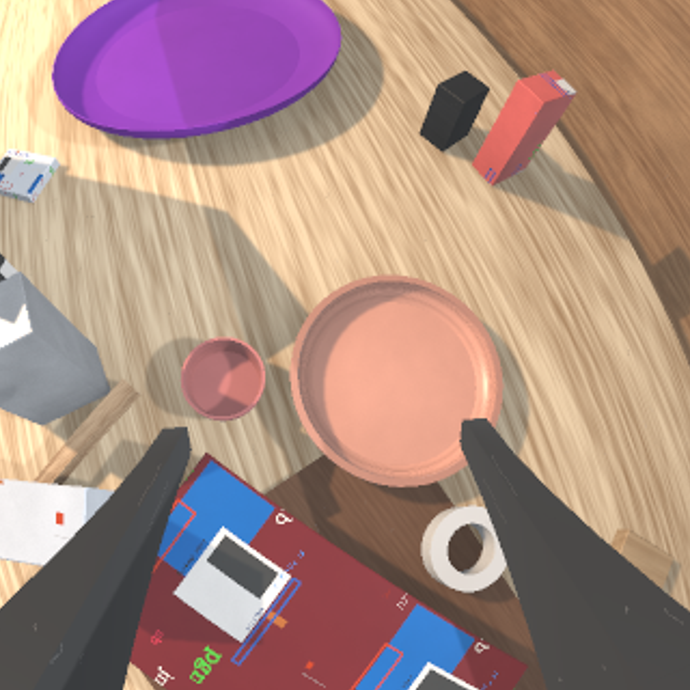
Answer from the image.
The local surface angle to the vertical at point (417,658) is 90 degrees.
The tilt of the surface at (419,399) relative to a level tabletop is 0 degrees.
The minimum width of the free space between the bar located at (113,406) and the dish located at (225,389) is 3.1 cm.
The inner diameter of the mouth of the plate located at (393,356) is 12.9 cm.
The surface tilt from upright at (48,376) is 0 degrees.
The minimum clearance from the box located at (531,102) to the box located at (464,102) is 2.5 cm.
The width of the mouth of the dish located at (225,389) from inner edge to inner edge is 4.8 cm.
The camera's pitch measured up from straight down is 21 degrees.
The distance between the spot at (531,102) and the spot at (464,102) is 5.6 cm.
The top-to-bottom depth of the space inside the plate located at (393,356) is 1.3 cm.
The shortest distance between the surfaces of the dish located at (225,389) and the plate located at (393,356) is 1.5 cm.
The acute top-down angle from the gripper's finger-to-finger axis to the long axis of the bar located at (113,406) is 48 degrees.
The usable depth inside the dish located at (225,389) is 1.5 cm.
